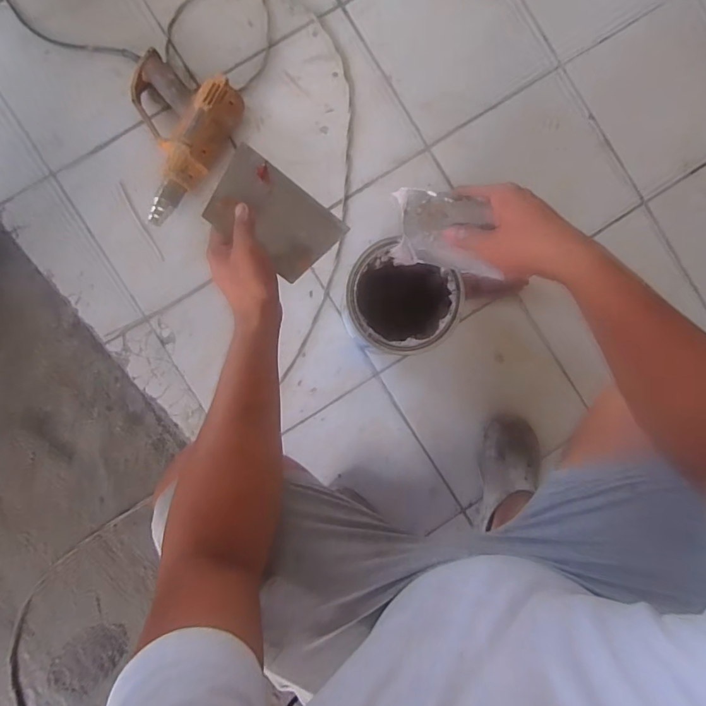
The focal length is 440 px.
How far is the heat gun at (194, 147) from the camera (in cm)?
75.7
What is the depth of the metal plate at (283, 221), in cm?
47.9
